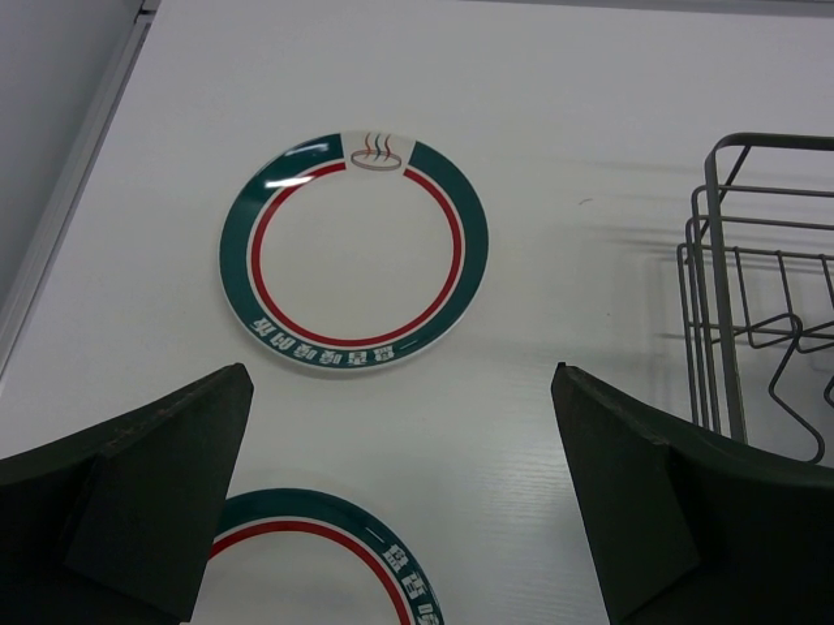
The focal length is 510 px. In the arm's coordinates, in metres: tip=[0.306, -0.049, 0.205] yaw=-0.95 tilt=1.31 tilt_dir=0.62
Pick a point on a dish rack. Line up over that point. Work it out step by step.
Dish rack: at (710, 370)
Spot straight below the gripper: (411, 472)
Error right in the picture ≈ 0.177 m
Error up in the picture ≈ 0.047 m
Picture right, in the arm's axes = (cos(yaw), sin(yaw)) = (cos(-0.95), sin(-0.95)) = (0.582, -0.813)
Picture up, in the arm's axes = (-sin(yaw), cos(yaw)) = (0.813, 0.582)
Move = error right * picture right + error up * picture up = 0.177 * (0.582, -0.813) + 0.047 * (0.813, 0.582) = (0.141, -0.117) m
Target = tip + move = (0.306, -0.049) + (0.141, -0.117) = (0.447, -0.166) m
Length of the move = sqrt(0.141^2 + (-0.117)^2) = 0.183 m
Lined up before the move (within 0.02 m)? 0.183 >= 0.02, so no
